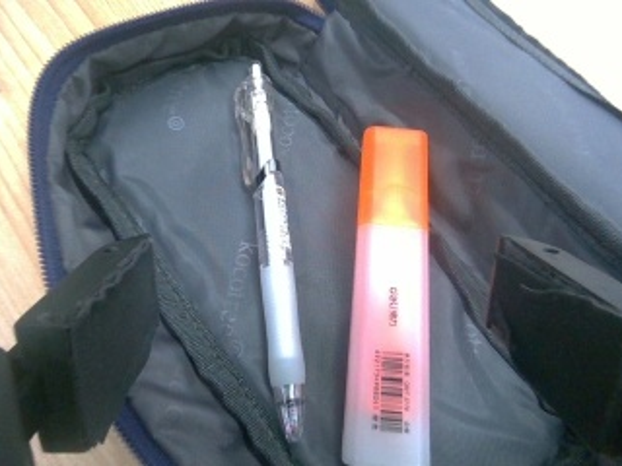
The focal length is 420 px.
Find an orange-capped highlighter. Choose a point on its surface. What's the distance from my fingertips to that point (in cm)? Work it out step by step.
Where the fingertips would meet: pixel (318, 257), depth ≈ 11.2 cm
Orange-capped highlighter: pixel (387, 377), depth ≈ 12.8 cm
Forward = object depth − fingertip depth = 12.8 − 11.2 = 1.6 cm
Right of the fingertips ≈ 2.2 cm
Down from the fingertips ≈ 3.7 cm
Total distance = √(forward² + right² + down²) = √(1.6² + 2.2² + 3.7²) = 4.6 cm
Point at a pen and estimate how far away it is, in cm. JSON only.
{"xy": [253, 96], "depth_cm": 17.8}
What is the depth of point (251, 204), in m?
0.165
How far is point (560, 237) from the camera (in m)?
0.144
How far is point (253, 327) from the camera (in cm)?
14.3
